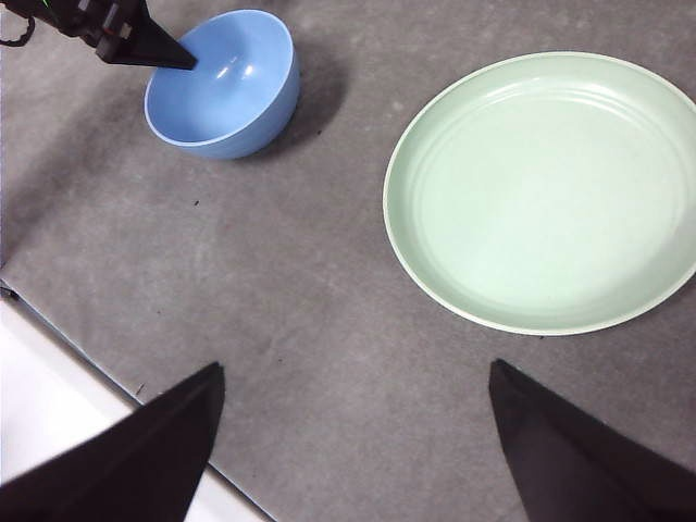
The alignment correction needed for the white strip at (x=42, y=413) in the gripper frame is 9.8in left and 7.2in down.
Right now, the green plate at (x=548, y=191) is 9.9in from the gripper tips.
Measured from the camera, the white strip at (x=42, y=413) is 15.3in away.
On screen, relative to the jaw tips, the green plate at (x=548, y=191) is higher.
